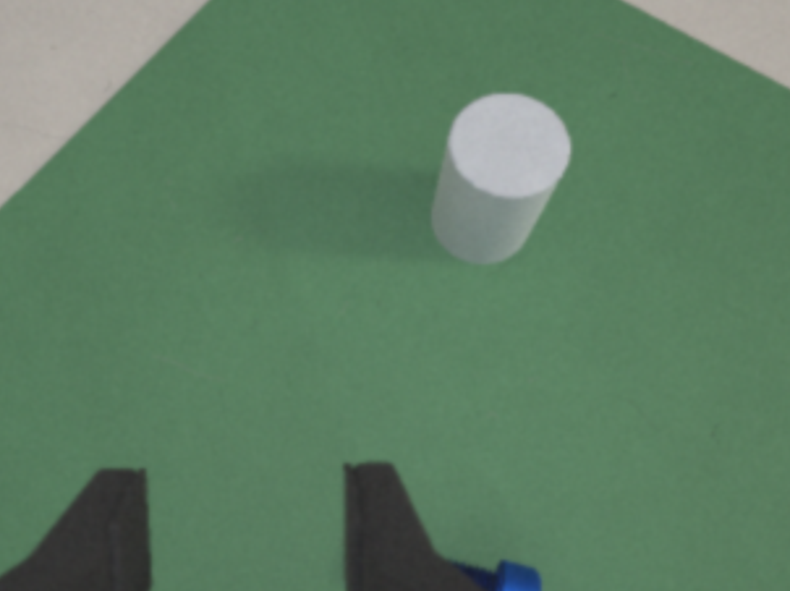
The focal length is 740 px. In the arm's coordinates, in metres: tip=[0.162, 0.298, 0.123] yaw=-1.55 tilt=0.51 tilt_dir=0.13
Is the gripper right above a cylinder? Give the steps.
Cylinder: pixel (498, 176)
Where the gripper would land: (290, 536)
Error right in the image ≈ 0.062 m
Error up in the image ≈ 0.092 m
Image right, in the arm's axes = (cos(yaw), sin(yaw)) = (cos(-1.55), sin(-1.55)) = (0.021, -1.000)
Image up, in the arm's axes = (-sin(yaw), cos(yaw)) = (1.000, 0.021)
Move = error right * image right + error up * image up = 0.062 * (0.021, -1.000) + 0.092 * (1.000, 0.021) = (0.093, -0.060) m
Goal = tip + move = (0.162, 0.298) + (0.093, -0.060) = (0.255, 0.238) m
Length of the move = sqrt(0.093^2 + (-0.060)^2) = 0.111 m
Lined up (within 0.02 m)? 0.111 >= 0.02, so no
